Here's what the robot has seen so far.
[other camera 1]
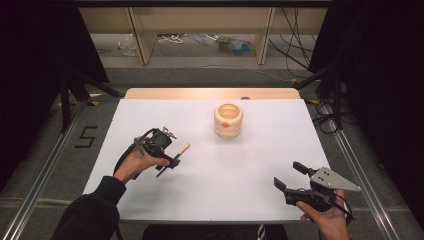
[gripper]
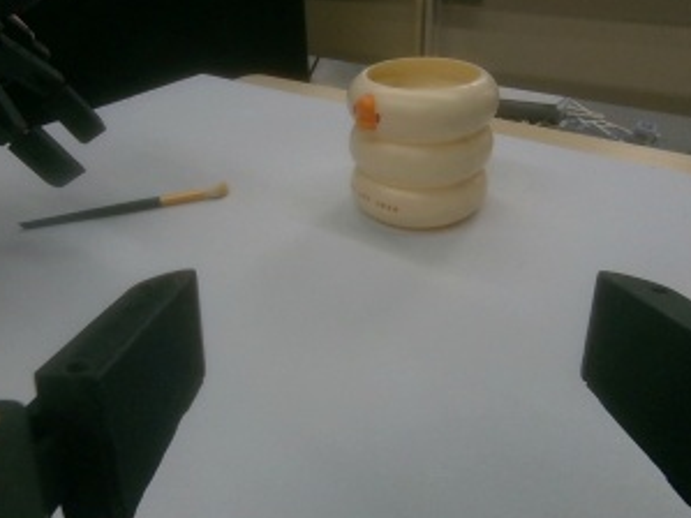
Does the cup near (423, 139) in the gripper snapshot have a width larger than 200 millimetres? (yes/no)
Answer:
no
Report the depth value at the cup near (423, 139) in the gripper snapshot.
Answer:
323 millimetres
